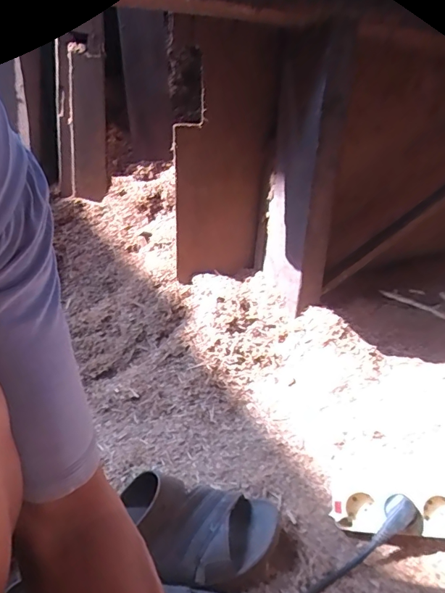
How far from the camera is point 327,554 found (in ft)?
1.731

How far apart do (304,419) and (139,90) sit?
1047 millimetres

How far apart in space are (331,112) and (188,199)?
0.325 meters

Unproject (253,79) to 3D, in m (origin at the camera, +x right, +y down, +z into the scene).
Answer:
(0.064, -0.450, 0.922)

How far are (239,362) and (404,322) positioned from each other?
43.5 cm

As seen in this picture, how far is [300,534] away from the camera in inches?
21.79

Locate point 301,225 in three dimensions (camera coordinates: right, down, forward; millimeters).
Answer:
(155, -140, 878)

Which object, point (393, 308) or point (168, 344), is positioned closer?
point (168, 344)

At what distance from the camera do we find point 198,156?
918 mm

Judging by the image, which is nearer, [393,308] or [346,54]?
[346,54]

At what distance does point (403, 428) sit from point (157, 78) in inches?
44.86

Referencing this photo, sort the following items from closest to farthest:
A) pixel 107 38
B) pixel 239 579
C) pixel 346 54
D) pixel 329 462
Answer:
pixel 239 579 → pixel 329 462 → pixel 346 54 → pixel 107 38

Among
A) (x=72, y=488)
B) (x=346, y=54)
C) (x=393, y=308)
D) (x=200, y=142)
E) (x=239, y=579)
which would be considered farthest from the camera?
(x=393, y=308)

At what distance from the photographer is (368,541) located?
21.00 inches

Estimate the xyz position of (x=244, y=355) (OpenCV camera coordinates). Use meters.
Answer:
(0.041, 0.111, 0.833)

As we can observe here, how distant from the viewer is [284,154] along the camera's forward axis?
0.937 metres

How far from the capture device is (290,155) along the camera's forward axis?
0.924 metres

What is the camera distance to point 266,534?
1.709 ft

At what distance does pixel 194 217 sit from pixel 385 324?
1.571 ft

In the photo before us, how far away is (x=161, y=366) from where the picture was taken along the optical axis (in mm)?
845

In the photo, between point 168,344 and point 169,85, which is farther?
point 169,85

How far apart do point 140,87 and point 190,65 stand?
0.163m

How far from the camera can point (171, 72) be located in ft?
4.271
